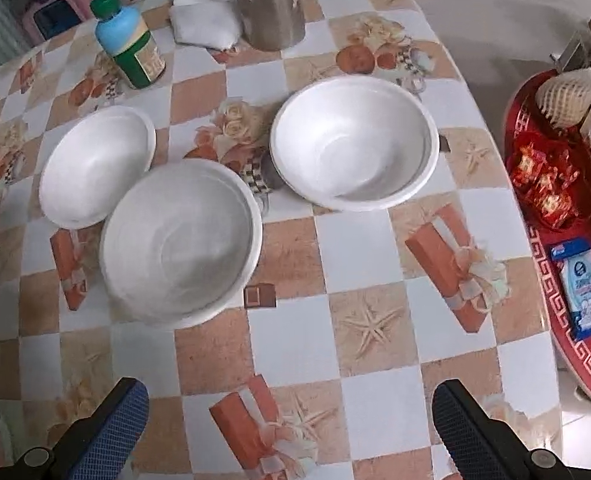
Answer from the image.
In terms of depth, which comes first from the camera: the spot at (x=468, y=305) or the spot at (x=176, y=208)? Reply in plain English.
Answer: Looking at the spot at (x=468, y=305) and the spot at (x=176, y=208), the camera sits closer to the spot at (x=468, y=305).
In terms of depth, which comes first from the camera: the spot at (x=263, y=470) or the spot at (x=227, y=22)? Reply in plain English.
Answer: Looking at the spot at (x=263, y=470) and the spot at (x=227, y=22), the camera sits closer to the spot at (x=263, y=470).
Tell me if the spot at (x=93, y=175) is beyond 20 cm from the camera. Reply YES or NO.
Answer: YES
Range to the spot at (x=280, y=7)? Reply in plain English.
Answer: Along the camera's viewing axis, the spot at (x=280, y=7) is 31.3 cm out.
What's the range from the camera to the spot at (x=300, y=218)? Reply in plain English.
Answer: In this image, the depth of the spot at (x=300, y=218) is roughly 29.5 cm.
